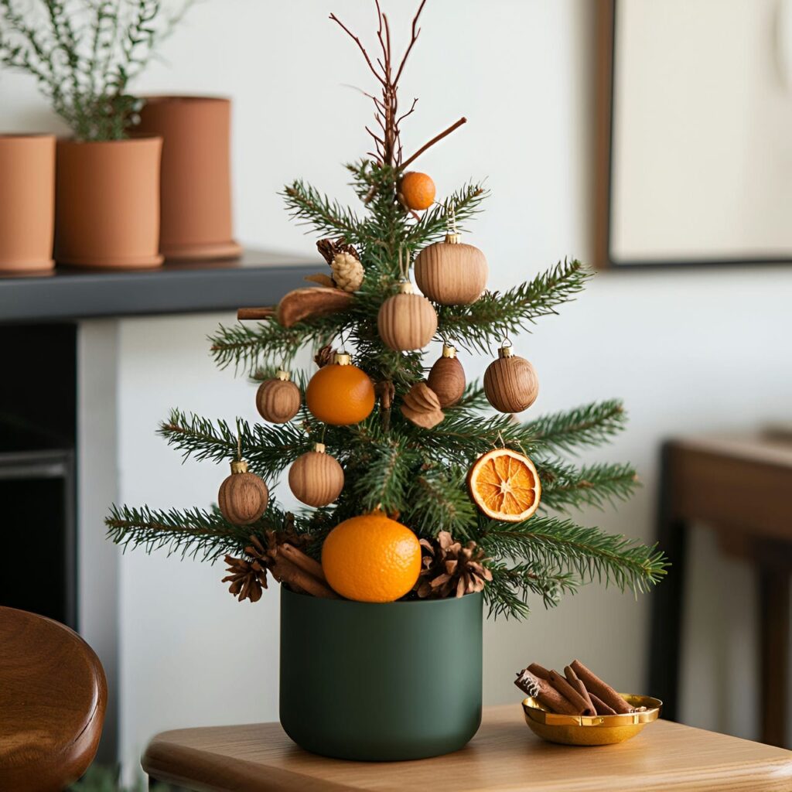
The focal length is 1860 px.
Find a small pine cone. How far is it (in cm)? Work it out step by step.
Position in the image: (451, 568)
Edge pixels: (421, 569), (486, 566)
Apparent size = √((486 − 421)² + (569 − 566)²) = 65 px
Physical size ≈ 4.8 cm
Distance from the camera = focal length × physical size ÷ apparent size = 1860 × 4.8 ÷ 65 = 137.4 cm
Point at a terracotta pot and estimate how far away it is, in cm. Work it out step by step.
Position in the image: (192, 175)
Edge pixels: (185, 97), (202, 258)
Apparent size = √((202 − 185)² + (258 − 97)²) = 162 px
Physical size ≈ 19.2 cm
Distance from the camera = focal length × physical size ÷ apparent size = 1860 × 19.2 ÷ 162 = 220.4 cm
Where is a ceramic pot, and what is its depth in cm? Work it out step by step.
Position in the image: (380, 677)
Edge pixels: (281, 673), (480, 678)
Apparent size = √((480 − 281)² + (678 − 673)²) = 199 px
Physical size ≈ 14.7 cm
Distance from the camera = focal length × physical size ÷ apparent size = 1860 × 14.7 ÷ 199 = 137.4 cm
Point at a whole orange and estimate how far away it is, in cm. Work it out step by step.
Position in the image: (371, 558)
Edge pixels: (322, 555), (420, 561)
Apparent size = √((420 − 322)² + (561 − 555)²) = 98 px
Physical size ≈ 7.2 cm
Distance from the camera = focal length × physical size ÷ apparent size = 1860 × 7.2 ÷ 98 = 136.7 cm
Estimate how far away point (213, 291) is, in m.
2.10
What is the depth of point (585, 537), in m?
1.43
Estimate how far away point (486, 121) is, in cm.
263.6
